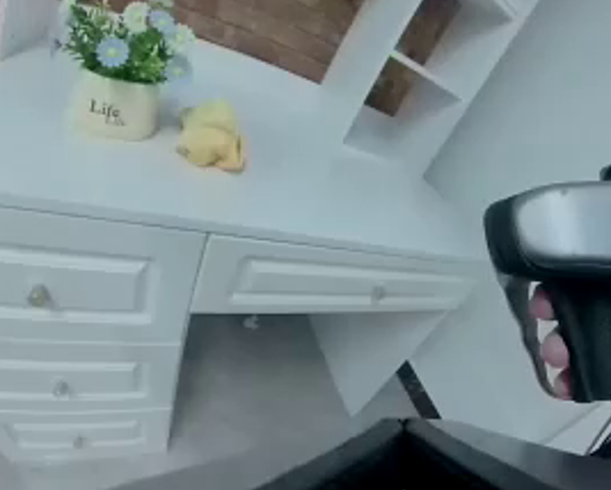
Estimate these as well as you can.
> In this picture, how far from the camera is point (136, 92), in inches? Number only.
17
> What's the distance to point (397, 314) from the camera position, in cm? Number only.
97
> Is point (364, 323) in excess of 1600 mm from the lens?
No
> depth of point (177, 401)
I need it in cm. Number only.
101
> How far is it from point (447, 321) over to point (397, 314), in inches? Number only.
10
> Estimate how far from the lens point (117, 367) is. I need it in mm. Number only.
547
